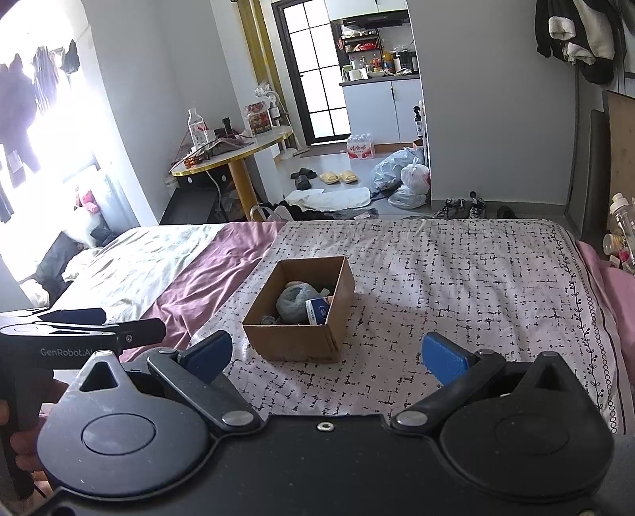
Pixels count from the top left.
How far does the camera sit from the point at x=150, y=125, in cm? Looks like 148.0 cm.
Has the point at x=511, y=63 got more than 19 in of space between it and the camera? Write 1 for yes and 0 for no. 1
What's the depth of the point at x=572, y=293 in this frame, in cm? It's roughly 45.3 cm from the lens.
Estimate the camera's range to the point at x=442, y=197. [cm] The camera is 167.0 cm from the point at x=442, y=197.
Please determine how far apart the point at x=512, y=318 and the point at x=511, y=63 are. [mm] I get 1386 mm.
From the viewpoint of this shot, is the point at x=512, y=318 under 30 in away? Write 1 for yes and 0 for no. 1
